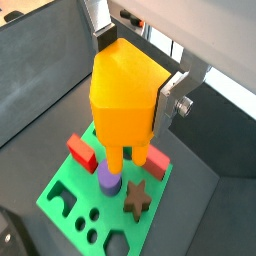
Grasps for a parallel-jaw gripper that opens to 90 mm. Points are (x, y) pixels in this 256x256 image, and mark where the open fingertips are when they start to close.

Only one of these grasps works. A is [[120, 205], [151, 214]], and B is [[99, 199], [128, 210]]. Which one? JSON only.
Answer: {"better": "A", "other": "finger_hits_object"}

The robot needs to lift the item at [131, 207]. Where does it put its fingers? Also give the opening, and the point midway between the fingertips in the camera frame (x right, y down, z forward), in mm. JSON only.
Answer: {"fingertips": [[120, 192], [153, 211]], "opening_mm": 73, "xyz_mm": [25, 116, 326]}

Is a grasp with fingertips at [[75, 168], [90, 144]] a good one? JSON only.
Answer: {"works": true}

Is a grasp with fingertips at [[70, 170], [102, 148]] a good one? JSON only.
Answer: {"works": true}

